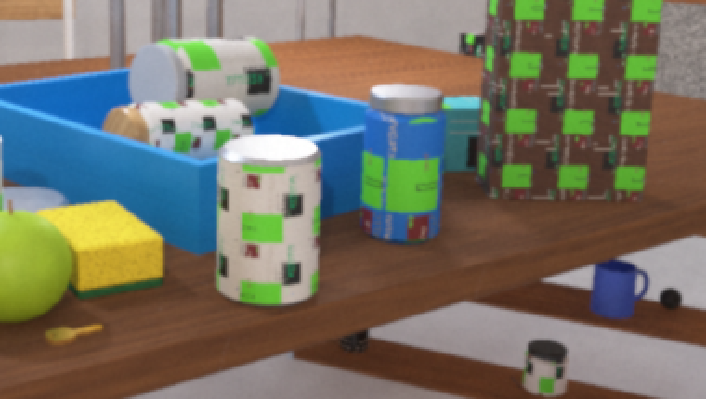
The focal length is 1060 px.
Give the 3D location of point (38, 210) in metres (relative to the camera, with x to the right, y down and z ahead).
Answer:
(-0.252, 0.010, 0.828)

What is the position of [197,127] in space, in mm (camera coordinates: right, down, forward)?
(-146, -68, 986)

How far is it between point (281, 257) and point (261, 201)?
0.04 metres

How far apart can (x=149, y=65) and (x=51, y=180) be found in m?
0.16

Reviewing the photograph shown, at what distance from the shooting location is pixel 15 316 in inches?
26.93

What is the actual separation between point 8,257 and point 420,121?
0.36 meters

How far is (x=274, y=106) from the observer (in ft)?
3.85

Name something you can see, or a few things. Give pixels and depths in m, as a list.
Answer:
- jar (183, 125): 0.973 m
- box (567, 82): 1.019 m

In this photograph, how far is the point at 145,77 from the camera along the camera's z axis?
1.05 meters

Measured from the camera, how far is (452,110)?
44.03 inches

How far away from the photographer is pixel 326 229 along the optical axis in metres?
0.93

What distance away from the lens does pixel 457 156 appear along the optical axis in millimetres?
1135

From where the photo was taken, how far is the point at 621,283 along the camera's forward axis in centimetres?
210.1

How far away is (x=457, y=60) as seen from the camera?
1.88 m

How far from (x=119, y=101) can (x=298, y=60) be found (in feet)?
2.05
